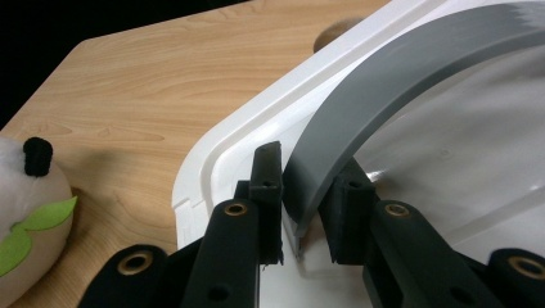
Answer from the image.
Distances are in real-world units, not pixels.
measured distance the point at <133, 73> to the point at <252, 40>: 17.8 centimeters
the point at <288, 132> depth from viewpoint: 13.5 centimeters
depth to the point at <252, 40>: 27.3 centimeters
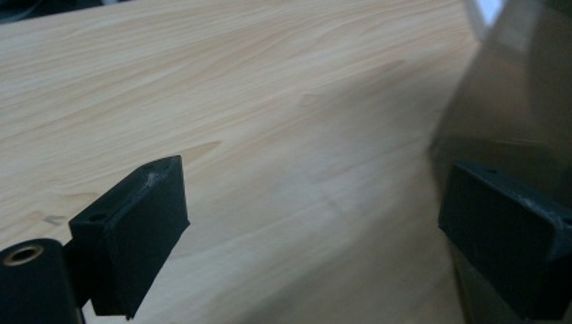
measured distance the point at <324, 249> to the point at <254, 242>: 3.6 centimeters
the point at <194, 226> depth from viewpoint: 15.0 centimeters
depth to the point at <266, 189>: 16.6 centimeters
